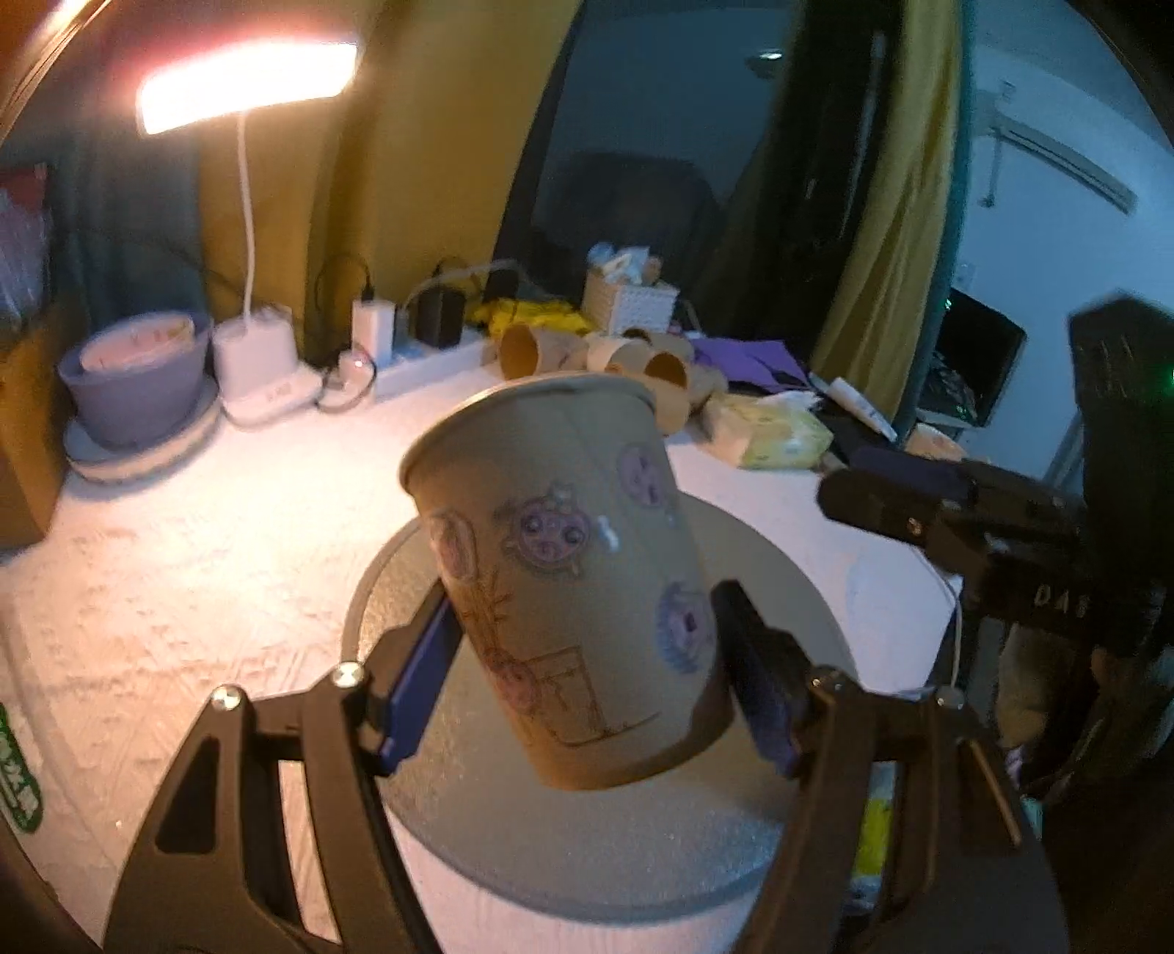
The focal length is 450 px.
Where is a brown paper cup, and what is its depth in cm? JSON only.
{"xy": [544, 492], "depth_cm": 8.6}
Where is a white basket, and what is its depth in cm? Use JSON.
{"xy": [617, 310], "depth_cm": 54.0}
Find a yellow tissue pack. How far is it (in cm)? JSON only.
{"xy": [752, 432], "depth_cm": 41.4}
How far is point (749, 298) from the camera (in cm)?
113.0
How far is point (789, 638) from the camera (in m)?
0.087
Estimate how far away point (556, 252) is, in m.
0.616
